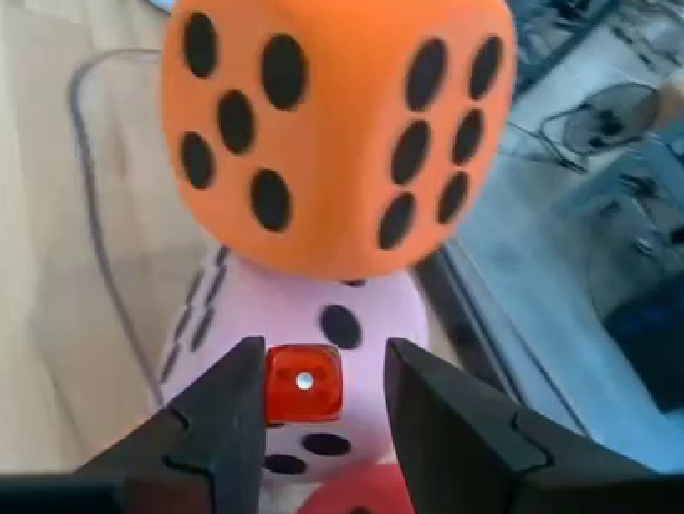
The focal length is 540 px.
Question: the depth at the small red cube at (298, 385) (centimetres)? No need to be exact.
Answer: The depth is 10 centimetres.

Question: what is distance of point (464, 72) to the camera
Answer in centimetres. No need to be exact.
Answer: Its depth is about 14 centimetres.

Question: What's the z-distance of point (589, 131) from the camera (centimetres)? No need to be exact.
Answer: It's roughly 322 centimetres from the lens.

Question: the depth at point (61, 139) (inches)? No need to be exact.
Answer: Looks like 10 inches.

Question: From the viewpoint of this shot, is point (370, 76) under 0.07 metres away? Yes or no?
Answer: No

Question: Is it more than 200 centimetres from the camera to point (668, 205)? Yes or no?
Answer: Yes

